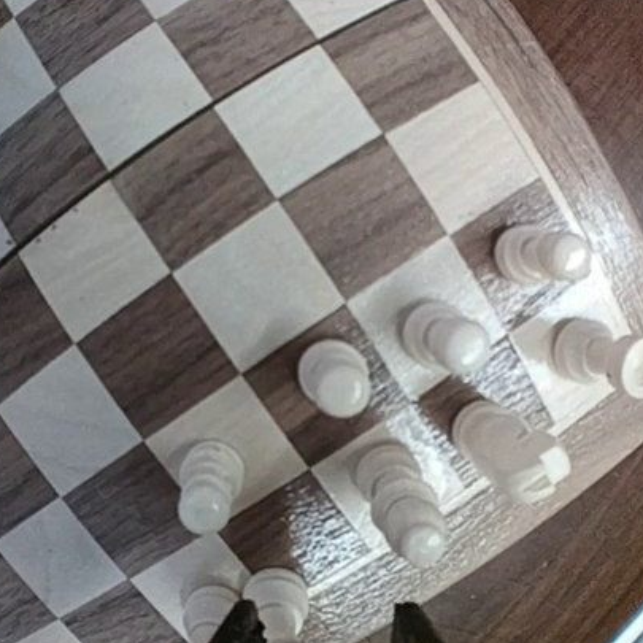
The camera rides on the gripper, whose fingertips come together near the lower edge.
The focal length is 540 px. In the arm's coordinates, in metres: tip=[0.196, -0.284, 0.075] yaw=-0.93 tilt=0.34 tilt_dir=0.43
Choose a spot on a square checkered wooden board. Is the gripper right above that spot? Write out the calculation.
Square checkered wooden board: pixel (186, 167)
Going straight down, the gripper lands at: (317, 533)
Error right in the image ≈ -0.031 m
Error up in the image ≈ 0.093 m
Image right, in the arm's axes = (cos(yaw), sin(yaw)) = (cos(-0.93), sin(-0.93)) = (0.598, -0.802)
Image up, in the arm's axes = (-sin(yaw), cos(yaw)) = (0.802, 0.598)
Move = error right * image right + error up * image up = -0.031 * (0.598, -0.802) + 0.093 * (0.802, 0.598) = (0.056, 0.080) m
Goal = tip + move = (0.196, -0.284) + (0.056, 0.080) = (0.252, -0.204) m
Length of the move = sqrt(0.056^2 + 0.080^2) = 0.098 m
Lined up (within 0.02 m)? 0.098 >= 0.02, so no
